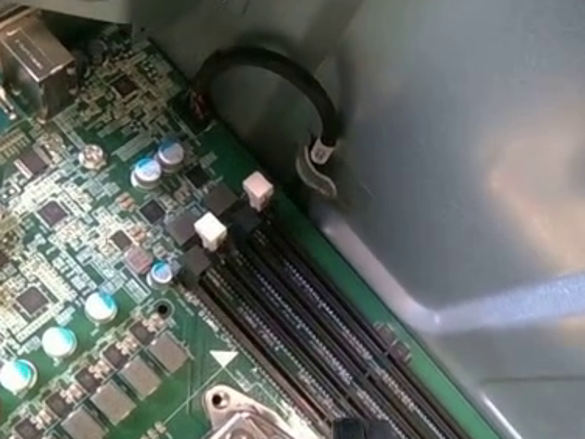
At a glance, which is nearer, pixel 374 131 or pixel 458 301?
pixel 374 131

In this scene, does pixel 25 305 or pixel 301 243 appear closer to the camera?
pixel 25 305

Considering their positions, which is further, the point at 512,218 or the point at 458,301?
the point at 458,301

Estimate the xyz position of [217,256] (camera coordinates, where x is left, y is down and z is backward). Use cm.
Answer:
(2.3, 1.1, -18.5)

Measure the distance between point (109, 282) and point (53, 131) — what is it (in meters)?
0.050

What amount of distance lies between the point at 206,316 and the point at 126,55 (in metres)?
0.089

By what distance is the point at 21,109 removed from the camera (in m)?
0.190

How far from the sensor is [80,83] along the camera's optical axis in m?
0.198

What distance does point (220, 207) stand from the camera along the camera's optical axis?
0.195 m

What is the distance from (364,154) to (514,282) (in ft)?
0.176

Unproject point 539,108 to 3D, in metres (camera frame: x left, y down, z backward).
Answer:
(-0.048, -0.022, -0.120)

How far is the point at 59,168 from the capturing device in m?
0.189

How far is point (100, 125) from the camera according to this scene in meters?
0.197

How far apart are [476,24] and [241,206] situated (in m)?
0.092

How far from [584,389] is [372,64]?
101 mm

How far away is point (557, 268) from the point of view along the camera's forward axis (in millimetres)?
144

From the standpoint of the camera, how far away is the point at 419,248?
0.183m

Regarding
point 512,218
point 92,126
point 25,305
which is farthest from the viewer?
point 92,126

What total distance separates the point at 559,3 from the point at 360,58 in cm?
5.4

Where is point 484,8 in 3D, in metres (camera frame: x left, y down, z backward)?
(-0.035, -0.039, -0.115)

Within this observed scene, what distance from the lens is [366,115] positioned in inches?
6.37

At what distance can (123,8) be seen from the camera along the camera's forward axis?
0.150 metres

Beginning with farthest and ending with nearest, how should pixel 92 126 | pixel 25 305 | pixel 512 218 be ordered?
1. pixel 92 126
2. pixel 25 305
3. pixel 512 218
